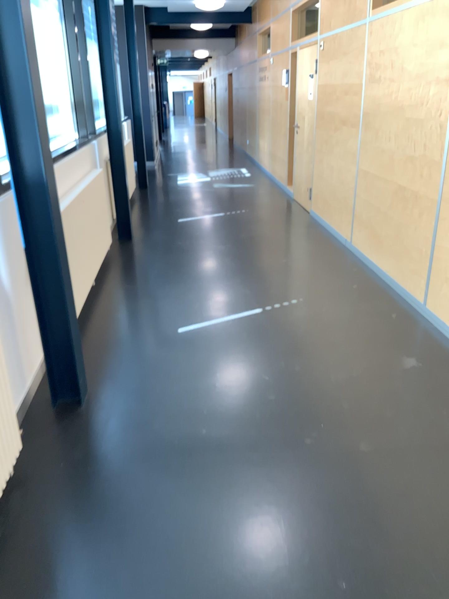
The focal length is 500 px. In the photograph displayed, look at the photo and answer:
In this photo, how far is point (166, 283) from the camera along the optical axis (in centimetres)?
439

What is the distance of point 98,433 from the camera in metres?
2.44

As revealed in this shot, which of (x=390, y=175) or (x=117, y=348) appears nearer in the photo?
(x=117, y=348)

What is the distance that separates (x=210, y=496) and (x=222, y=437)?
15.1 inches

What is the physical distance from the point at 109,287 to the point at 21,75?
2.34 m

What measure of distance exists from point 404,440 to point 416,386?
506 mm

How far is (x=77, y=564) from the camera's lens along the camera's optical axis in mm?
1762

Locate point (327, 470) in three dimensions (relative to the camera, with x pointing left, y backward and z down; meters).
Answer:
(-0.45, -2.17, 0.77)

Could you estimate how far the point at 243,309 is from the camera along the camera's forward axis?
3.83m

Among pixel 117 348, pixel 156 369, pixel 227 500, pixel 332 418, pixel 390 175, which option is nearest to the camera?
pixel 227 500

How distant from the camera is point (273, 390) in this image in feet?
9.09

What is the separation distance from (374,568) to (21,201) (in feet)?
6.79

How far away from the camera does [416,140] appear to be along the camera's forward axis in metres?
3.53

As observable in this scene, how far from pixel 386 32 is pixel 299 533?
3718 mm

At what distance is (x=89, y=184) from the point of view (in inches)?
170

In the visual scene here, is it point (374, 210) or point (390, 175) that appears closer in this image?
point (390, 175)

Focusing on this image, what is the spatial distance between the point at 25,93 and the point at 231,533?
1956 millimetres

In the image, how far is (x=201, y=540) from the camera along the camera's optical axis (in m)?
1.84

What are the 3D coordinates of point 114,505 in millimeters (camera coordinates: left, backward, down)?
(436, -2010, 850)

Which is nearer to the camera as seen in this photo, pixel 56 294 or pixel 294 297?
pixel 56 294

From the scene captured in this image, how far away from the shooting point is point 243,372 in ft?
9.73

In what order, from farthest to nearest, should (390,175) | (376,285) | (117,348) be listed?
(376,285), (390,175), (117,348)

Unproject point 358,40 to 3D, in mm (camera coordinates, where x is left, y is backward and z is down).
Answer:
(-1211, -4527, -2281)
